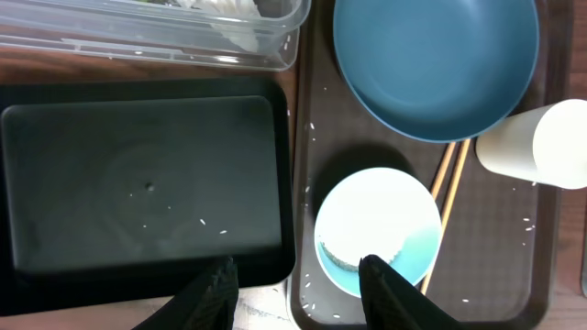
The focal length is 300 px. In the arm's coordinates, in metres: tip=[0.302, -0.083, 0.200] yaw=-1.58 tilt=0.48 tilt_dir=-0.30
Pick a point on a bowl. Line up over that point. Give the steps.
Bowl: at (380, 193)
Going straight down, the gripper lands at: (263, 198)
Gap right in the image ≈ 0.115 m
Gap up in the image ≈ 0.006 m
Image right, in the arm's axes = (cos(yaw), sin(yaw)) = (cos(-1.58), sin(-1.58)) = (-0.009, -1.000)
Image up, in the arm's axes = (-sin(yaw), cos(yaw)) = (1.000, -0.009)
Move = gap right × image right + gap up × image up = 0.115 × (-0.009, -1.000) + 0.006 × (1.000, -0.009) = (0.005, -0.115) m
New position = tip + move = (0.302, -0.083) + (0.005, -0.115) = (0.307, -0.198) m
Length of the move = √(0.005² + (-0.115)²) = 0.115 m
Lined up before moving (within 0.02 m)? 0.115 ≥ 0.02, so no
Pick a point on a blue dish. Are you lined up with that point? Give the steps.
Blue dish: at (437, 56)
Going straight down, the gripper lands at: (263, 198)
Gap right in the image ≈ 0.183 m
Gap up in the image ≈ 0.153 m
Image right, in the arm's axes = (cos(yaw), sin(yaw)) = (cos(-1.58), sin(-1.58)) = (-0.009, -1.000)
Image up, in the arm's axes = (-sin(yaw), cos(yaw)) = (1.000, -0.009)
Move = gap right × image right + gap up × image up = 0.183 × (-0.009, -1.000) + 0.153 × (1.000, -0.009) = (0.151, -0.184) m
New position = tip + move = (0.302, -0.083) + (0.151, -0.184) = (0.453, -0.267) m
Length of the move = √(0.151² + (-0.184)²) = 0.238 m
Lined up (within 0.02 m)? 0.238 ≥ 0.02, so no
